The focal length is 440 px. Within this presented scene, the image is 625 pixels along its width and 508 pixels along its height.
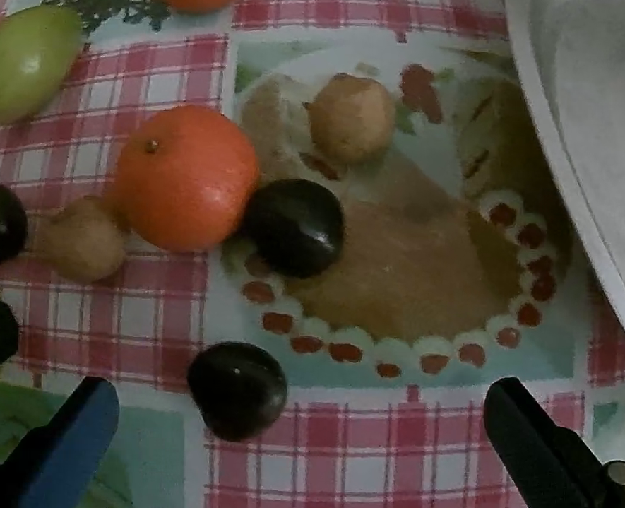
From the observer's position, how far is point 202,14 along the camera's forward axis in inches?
5.60

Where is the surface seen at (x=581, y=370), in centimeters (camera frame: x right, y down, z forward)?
(8.8, 3.8, 11.8)

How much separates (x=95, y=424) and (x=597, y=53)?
0.700 feet

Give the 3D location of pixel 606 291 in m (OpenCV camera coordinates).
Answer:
(0.073, 0.009, 0.090)

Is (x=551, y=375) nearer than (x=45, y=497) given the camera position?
No

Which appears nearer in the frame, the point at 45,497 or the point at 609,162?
the point at 45,497

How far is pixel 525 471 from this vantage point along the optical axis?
79 mm

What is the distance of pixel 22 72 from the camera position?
113 mm

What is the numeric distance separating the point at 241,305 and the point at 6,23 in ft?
0.437

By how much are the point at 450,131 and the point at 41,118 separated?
15.0 cm

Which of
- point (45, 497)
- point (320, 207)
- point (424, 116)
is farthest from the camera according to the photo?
point (424, 116)

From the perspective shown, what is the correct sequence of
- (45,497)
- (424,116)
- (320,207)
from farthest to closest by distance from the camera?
(424,116), (320,207), (45,497)

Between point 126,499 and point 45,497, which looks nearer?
point 45,497

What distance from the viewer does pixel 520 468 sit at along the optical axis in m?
0.082

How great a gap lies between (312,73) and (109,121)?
73 millimetres

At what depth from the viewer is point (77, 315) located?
12.5 cm

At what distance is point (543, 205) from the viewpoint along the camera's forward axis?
127mm

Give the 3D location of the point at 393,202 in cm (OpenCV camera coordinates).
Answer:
(2.4, -1.5, 12.9)

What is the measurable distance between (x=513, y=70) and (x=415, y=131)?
0.049m

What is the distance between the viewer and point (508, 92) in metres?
0.134

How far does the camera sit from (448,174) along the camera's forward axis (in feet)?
0.426

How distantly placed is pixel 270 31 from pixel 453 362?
126 millimetres

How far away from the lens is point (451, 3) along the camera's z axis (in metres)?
0.141
